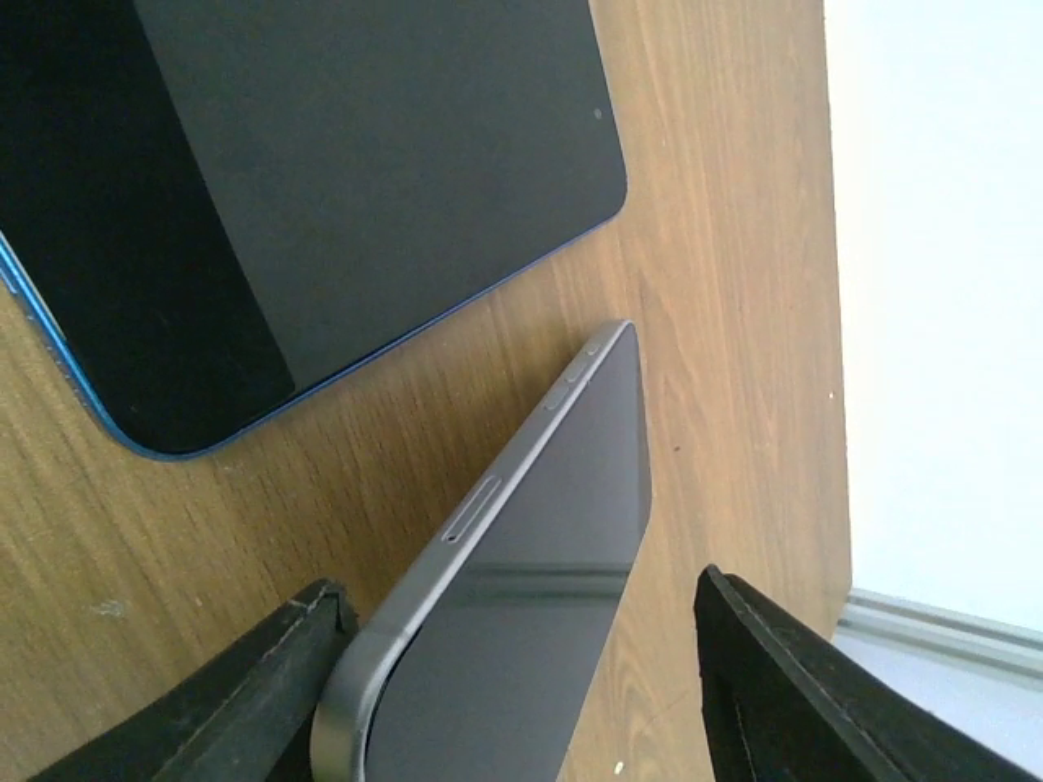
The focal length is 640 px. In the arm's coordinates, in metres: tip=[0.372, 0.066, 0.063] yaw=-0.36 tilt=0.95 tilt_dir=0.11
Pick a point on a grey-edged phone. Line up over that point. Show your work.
Grey-edged phone: pixel (540, 571)
Where the gripper would land: (483, 597)
Gap right in the picture: about 0.027 m
Gap up in the picture: about -0.006 m (measured parallel to the ground, though from here the point appears above the landing spot)
Picture right, in the arm's axes = (cos(yaw), sin(yaw)) = (cos(-0.36), sin(-0.36)) = (0.936, -0.352)
Picture up, in the arm's axes = (-sin(yaw), cos(yaw)) = (0.352, 0.936)
Move = gap right * picture right + gap up * picture up = 0.027 * (0.936, -0.352) + (-0.006) * (0.352, 0.936) = (0.023, -0.015) m
New position = tip + move = (0.372, 0.066) + (0.023, -0.015) = (0.395, 0.051) m
Distance to move = sqrt(0.023^2 + (-0.015)^2) = 0.027 m
Lined up before the move (within 0.02 m)? 0.027 >= 0.02, so no
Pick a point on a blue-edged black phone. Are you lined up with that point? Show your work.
Blue-edged black phone: pixel (325, 197)
Where the gripper would land: (483, 597)
Gap right in the picture: about -0.004 m
Gap up in the picture: about 0.066 m
Picture right, in the arm's axes = (cos(yaw), sin(yaw)) = (cos(-0.36), sin(-0.36)) = (0.936, -0.352)
Picture up, in the arm's axes = (-sin(yaw), cos(yaw)) = (0.352, 0.936)
Move = gap right * picture right + gap up * picture up = -0.004 * (0.936, -0.352) + 0.066 * (0.352, 0.936) = (0.019, 0.063) m
New position = tip + move = (0.372, 0.066) + (0.019, 0.063) = (0.391, 0.129) m
Distance to move = sqrt(0.019^2 + 0.063^2) = 0.066 m
Lined up (within 0.02 m)? 0.066 >= 0.02, so no
